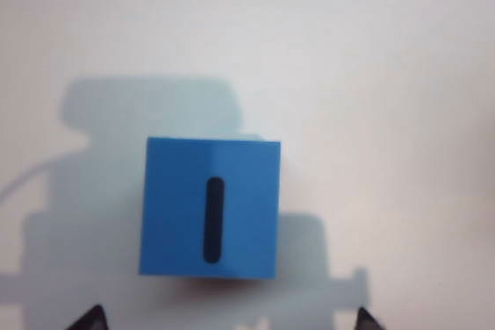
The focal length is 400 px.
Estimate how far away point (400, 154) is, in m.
0.194
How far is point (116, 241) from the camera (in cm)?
19.6
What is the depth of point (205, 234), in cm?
14.4
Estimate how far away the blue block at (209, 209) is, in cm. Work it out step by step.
Real size ≈ 4.9 cm
Endpoints: (207, 277), (213, 141)
Apparent size = √((213 − 207)² + (277 − 141)²) = 136 px
Distance from the camera = focal length × real size ÷ apparent size = 400 × 4.9 ÷ 136 = 14.4 cm
